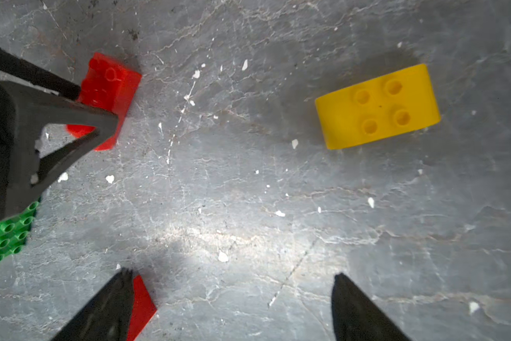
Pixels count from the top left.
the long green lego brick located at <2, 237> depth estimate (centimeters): 22.7
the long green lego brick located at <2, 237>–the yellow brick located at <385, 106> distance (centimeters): 31.5
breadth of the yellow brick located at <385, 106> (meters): 0.031
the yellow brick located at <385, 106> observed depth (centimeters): 14.4
